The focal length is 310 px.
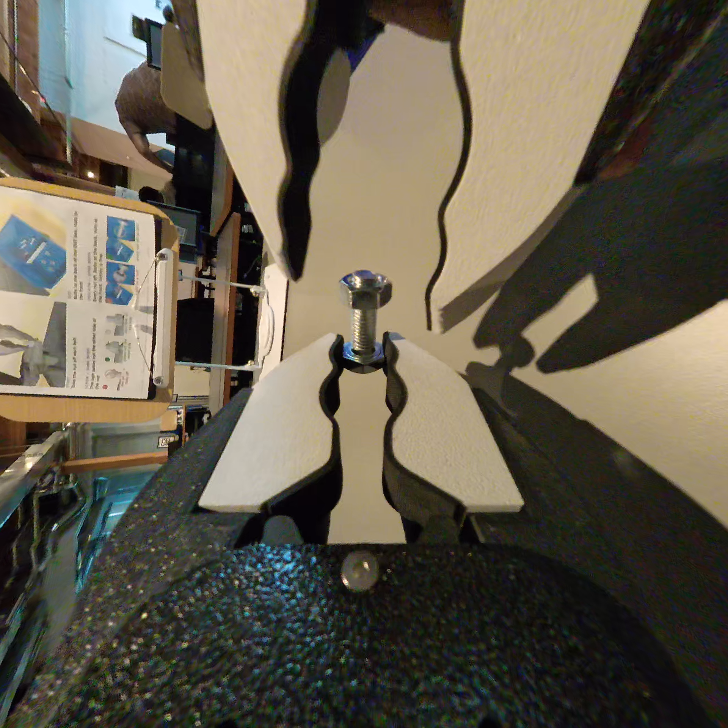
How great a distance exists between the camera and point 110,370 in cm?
47.1

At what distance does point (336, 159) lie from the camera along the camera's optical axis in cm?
32.9

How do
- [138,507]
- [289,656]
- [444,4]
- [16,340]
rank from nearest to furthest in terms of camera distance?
1. [289,656]
2. [138,507]
3. [444,4]
4. [16,340]

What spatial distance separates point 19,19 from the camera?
418.4 centimetres

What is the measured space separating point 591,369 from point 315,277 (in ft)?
1.00

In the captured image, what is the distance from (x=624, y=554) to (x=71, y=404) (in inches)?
25.45

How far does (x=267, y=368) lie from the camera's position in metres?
0.52

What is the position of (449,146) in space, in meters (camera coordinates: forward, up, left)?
(0.187, 0.133, -0.053)

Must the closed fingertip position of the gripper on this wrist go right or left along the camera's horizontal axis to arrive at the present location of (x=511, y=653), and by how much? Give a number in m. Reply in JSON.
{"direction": "right", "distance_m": 0.020}

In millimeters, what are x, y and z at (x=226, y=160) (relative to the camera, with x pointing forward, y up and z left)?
(1494, 995, 674)

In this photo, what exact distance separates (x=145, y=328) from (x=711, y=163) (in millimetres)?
591

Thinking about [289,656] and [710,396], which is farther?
[710,396]

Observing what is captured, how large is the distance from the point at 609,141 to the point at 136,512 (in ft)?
0.37

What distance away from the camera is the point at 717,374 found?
91 mm

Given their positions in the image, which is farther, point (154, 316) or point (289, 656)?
point (154, 316)

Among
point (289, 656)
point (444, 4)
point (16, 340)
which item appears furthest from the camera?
point (16, 340)

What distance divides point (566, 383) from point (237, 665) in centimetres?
13.7

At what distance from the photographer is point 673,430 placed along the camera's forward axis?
99 mm

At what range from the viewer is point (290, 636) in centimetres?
4.3

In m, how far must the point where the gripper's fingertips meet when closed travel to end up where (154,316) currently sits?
0.48

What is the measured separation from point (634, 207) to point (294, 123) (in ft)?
0.39

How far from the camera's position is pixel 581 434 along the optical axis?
0.12 m

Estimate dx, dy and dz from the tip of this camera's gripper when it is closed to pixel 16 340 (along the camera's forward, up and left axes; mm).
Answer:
(290, 24, 494)

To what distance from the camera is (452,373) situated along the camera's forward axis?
0.340 feet

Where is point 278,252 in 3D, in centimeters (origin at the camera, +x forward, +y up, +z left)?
(9.9, 3.6, 2.8)

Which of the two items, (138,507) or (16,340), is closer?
(138,507)

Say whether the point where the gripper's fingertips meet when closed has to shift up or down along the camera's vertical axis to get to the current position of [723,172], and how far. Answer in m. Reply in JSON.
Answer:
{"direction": "up", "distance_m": 0.048}
